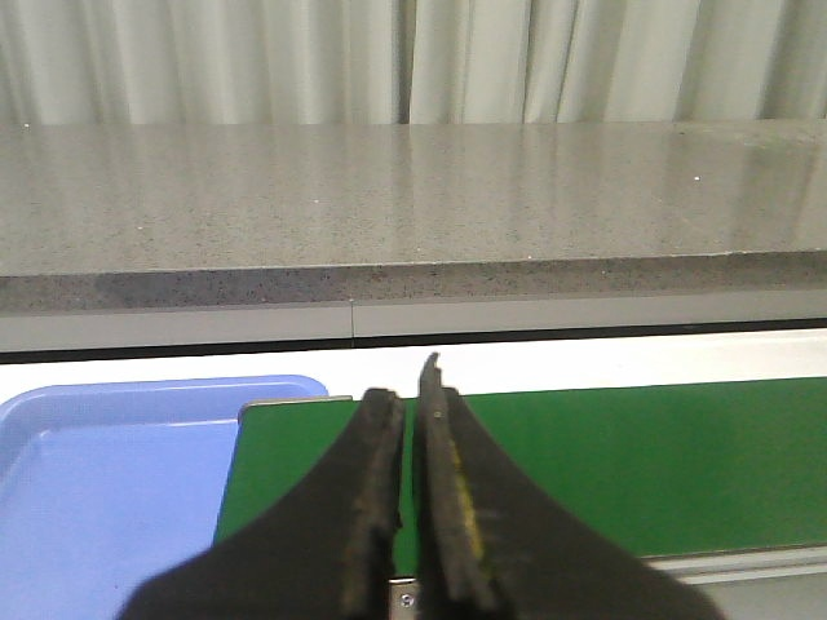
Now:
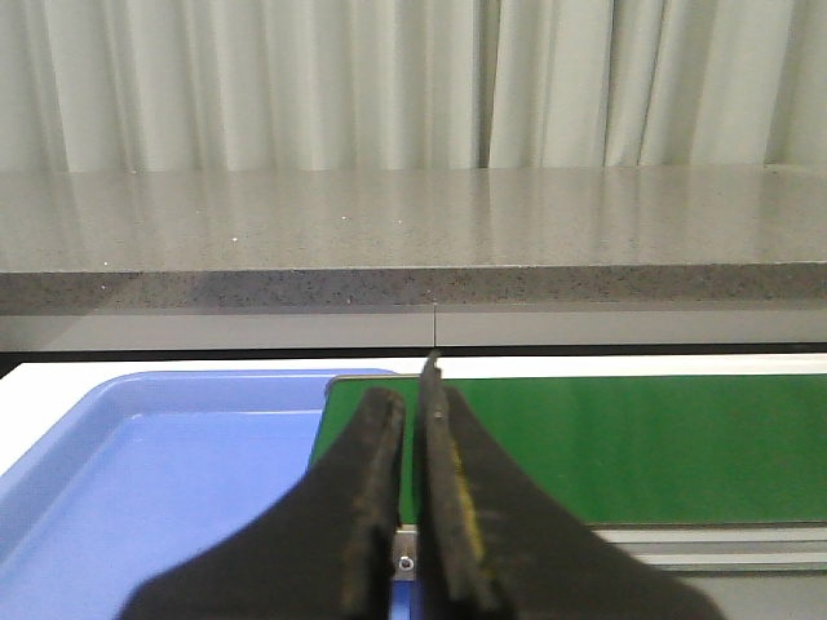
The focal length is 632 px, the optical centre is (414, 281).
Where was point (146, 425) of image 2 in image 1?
[56, 443]
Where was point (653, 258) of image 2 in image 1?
[561, 251]
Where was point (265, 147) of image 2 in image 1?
[172, 101]
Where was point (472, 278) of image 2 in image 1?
[388, 275]
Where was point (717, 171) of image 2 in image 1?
[630, 132]
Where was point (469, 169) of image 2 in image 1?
[390, 126]
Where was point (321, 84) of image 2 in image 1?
[230, 34]
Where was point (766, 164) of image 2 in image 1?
[675, 122]
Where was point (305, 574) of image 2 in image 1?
on the gripper
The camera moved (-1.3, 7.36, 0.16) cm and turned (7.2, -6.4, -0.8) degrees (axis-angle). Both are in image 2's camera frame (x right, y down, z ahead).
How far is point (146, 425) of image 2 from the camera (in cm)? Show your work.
Same point in image 1: (56, 443)
Lens distortion: small
Corrected for the turn = (56, 443) rotated by (-7.2, 6.4, 0.8) degrees = (130, 515)
Shift in y = 515 - 425 = 90 px
Pixels from centre = 515 - 281 = 234 px
Depth = (focal length * move down - pixels from centre * move ahead) / shift = (632 * 7.36 - 234 * 0.16) / 90 = (4651.52 - 37.44) / 90 = 4614.08 / 90 = 51.3 cm
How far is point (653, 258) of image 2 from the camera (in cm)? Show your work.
Same point in image 1: (561, 251)
Lens distortion: small
Corrected for the turn = (561, 251) rotated by (-7.2, 6.4, 0.8) degrees = (638, 334)
Shift in y = 334 - 258 = 76 px
Pixels from centre = 334 - 281 = 53 px
Depth = (focal length * move down - pixels from centre * move ahead) / shift = (632 * 7.36 - 53 * 0.16) / 76 = (4651.52 - 8.48) / 76 = 4643.04 / 76 = 61.1 cm
